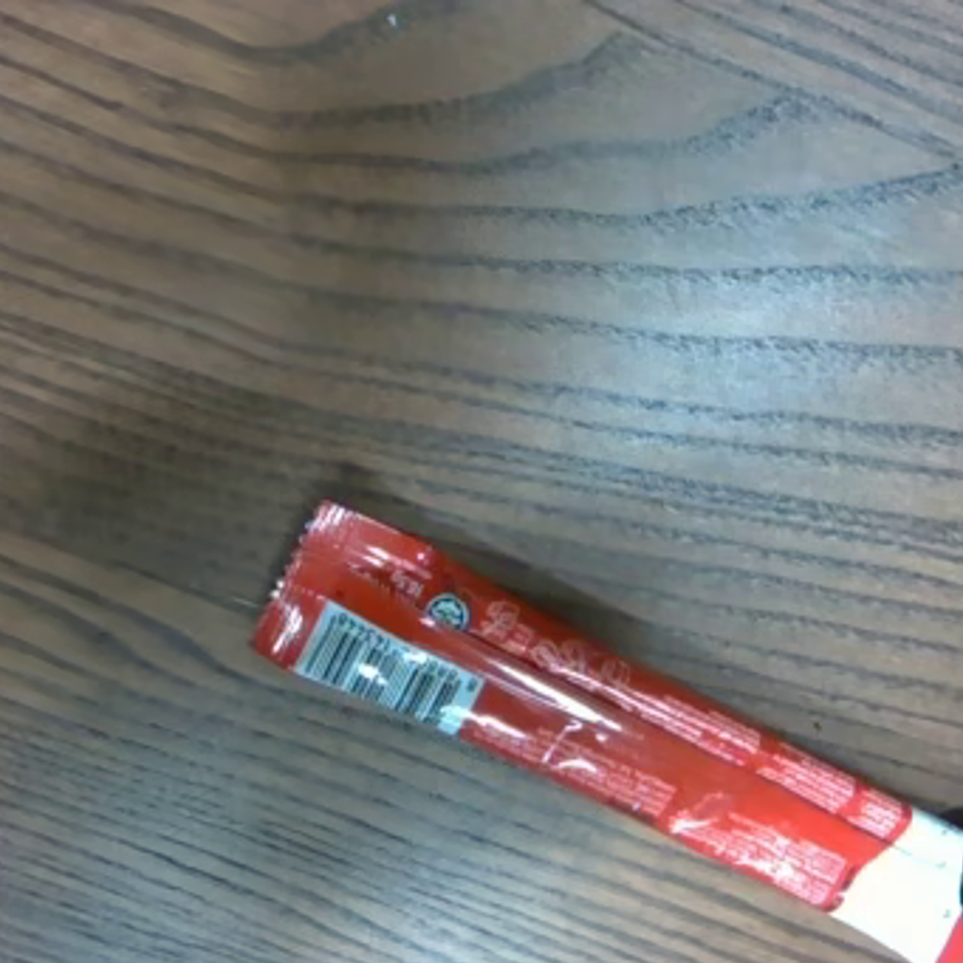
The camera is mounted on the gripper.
Q1. Find the left/right offset of the red stick pack near <362, 631> relative to the tips of the gripper. Round it.
A1. 2cm to the left

Q2. Ignoring left-right and up-down, how far ahead of the fingers along the tool axis is the red stick pack near <362, 631>?
[A] 3cm
[B] 7cm
A2. B

